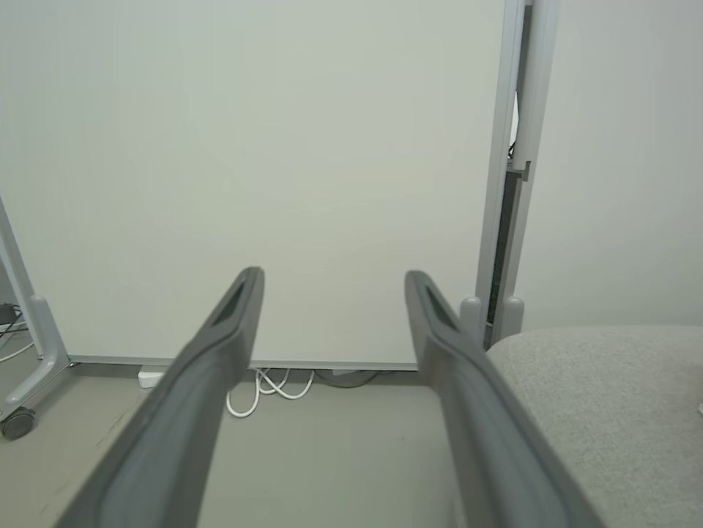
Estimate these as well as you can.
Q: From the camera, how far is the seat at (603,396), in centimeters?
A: approximately 31.3 cm
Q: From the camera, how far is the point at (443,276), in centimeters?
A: approximately 69.9 cm
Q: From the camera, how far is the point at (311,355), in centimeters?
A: approximately 79.0 cm
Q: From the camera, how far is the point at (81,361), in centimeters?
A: approximately 84.0 cm
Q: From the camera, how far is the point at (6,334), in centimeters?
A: approximately 104.0 cm
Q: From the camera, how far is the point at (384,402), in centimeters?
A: approximately 78.9 cm
